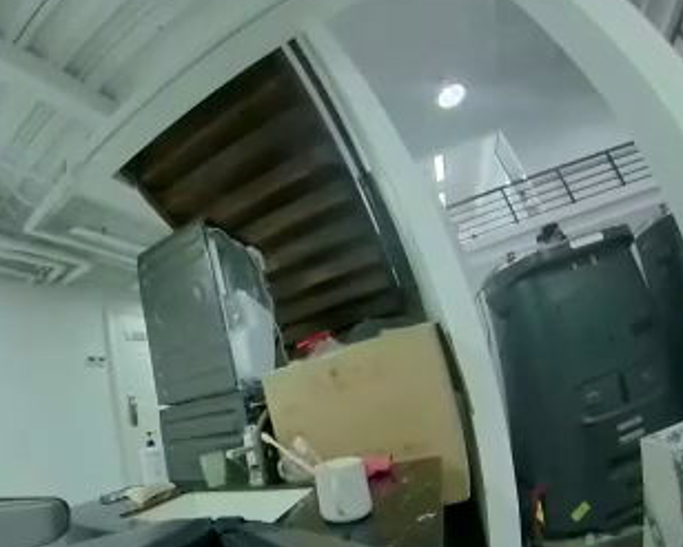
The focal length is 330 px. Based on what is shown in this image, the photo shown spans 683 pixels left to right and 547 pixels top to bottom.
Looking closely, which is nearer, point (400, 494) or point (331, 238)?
point (400, 494)

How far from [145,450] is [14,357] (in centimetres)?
193.6

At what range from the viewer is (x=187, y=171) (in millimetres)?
2106

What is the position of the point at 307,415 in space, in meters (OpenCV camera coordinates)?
(-0.081, 0.397, 0.902)

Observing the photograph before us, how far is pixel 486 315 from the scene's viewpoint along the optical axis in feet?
4.519

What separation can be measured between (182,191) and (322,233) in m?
1.013

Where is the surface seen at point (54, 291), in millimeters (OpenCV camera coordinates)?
(-2473, 32, 2245)

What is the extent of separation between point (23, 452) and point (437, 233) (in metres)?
2.848

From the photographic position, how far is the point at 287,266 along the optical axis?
2565 mm

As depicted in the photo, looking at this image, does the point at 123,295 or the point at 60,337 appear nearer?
the point at 60,337

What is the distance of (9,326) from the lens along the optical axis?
1721 mm

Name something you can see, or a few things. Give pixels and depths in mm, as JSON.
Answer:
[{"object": "cup", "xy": [342, 488], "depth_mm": 452}]

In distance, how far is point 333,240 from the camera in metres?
2.459

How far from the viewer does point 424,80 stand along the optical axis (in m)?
3.107

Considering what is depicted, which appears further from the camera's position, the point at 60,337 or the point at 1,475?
the point at 60,337

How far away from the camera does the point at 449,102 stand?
3472 millimetres

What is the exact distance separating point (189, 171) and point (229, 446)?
5.866 ft

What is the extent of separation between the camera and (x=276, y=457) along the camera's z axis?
2.919 feet
